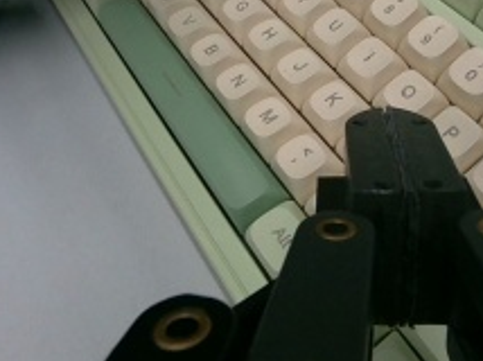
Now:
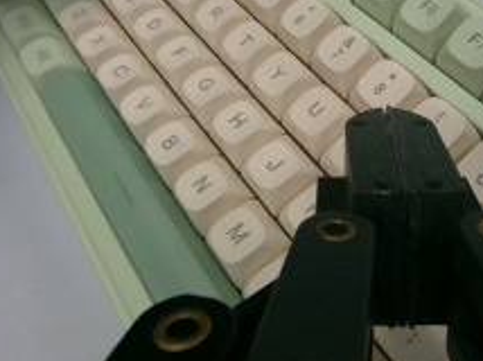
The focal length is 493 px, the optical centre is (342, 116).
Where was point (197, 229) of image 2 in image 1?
[229, 113]
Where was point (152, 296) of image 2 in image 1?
[195, 164]
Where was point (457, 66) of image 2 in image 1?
out of view
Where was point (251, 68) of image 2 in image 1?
out of view
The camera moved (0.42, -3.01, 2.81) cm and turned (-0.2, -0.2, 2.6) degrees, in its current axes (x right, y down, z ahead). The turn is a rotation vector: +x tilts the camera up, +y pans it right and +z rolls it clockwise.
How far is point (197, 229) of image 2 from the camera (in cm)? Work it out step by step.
In image 1: (229, 113)
Lens distortion: small
With the camera's turn undone = (229, 113) rotated by (0.2, 0.2, -2.6) degrees = (231, 116)
Shift in y = 116 - 229 = -113 px
Pixels from centre = 116 - 116 = 0 px
Depth = (focal length * move down - pixels from centre * move ahead) / shift = (493 * (-3.01) - 0 * 2.81) / (-113) = (-1483.93 - 0) / (-113) = -1483.93 / (-113) = 13.1 cm
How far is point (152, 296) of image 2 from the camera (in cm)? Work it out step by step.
In image 1: (195, 164)
Lens distortion: small
With the camera's turn undone = (195, 164) rotated by (0.2, 0.2, -2.6) degrees = (199, 169)
Shift in y = 169 - 296 = -127 px
Pixels from centre = 169 - 116 = 53 px
Depth = (focal length * move down - pixels from centre * move ahead) / shift = (493 * (-3.01) - 53 * 2.81) / (-127) = (-1483.93 - 148.93) / (-127) = -1632.86 / (-127) = 12.9 cm
